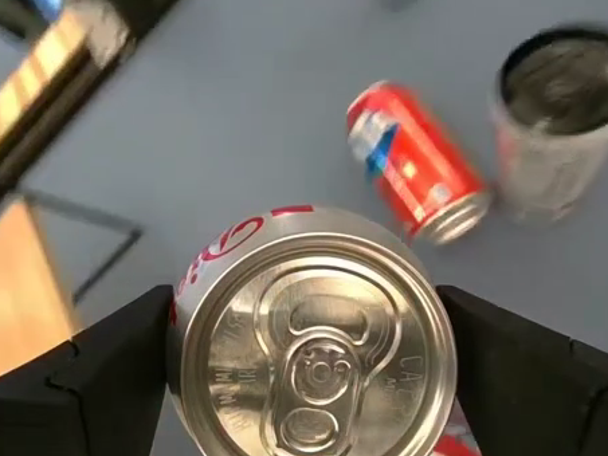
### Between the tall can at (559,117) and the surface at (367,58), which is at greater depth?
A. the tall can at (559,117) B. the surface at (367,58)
B

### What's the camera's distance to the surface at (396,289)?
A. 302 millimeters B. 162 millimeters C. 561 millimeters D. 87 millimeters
D

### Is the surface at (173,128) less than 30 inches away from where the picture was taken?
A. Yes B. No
A

